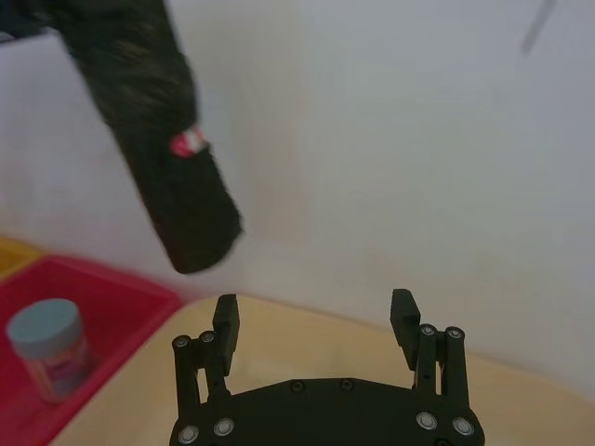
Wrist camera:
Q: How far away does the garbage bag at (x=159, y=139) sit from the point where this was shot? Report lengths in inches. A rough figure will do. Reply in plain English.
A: The garbage bag at (x=159, y=139) appears at a camera distance of 6in.
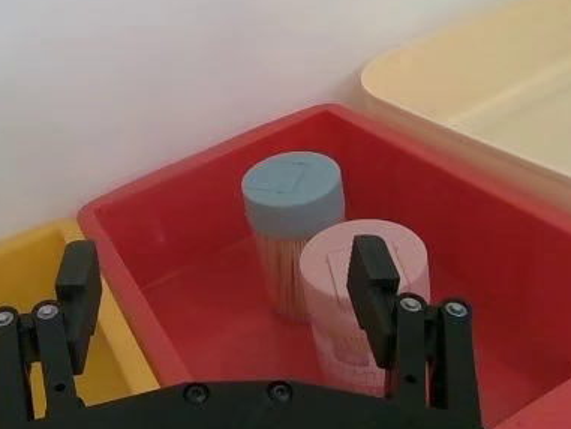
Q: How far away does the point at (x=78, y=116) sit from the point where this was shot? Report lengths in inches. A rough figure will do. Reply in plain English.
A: The point at (x=78, y=116) appears at a camera distance of 13in.
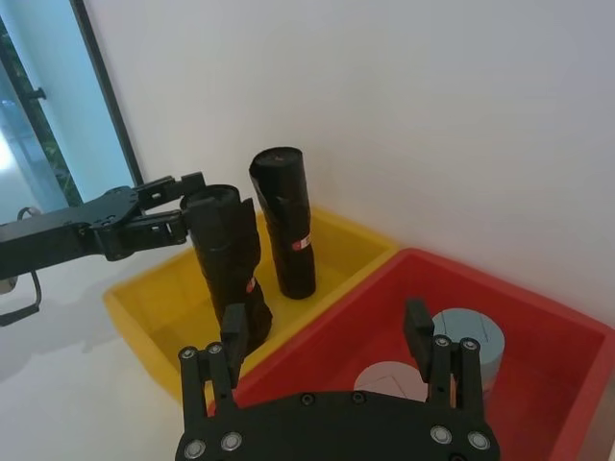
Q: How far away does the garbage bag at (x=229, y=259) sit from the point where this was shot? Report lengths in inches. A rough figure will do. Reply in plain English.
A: The garbage bag at (x=229, y=259) appears at a camera distance of 12in.
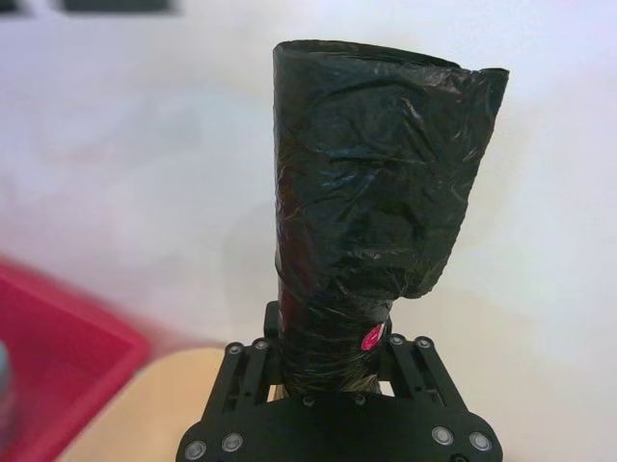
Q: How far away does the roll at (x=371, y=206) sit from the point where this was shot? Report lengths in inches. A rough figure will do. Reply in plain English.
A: The roll at (x=371, y=206) appears at a camera distance of 3in.
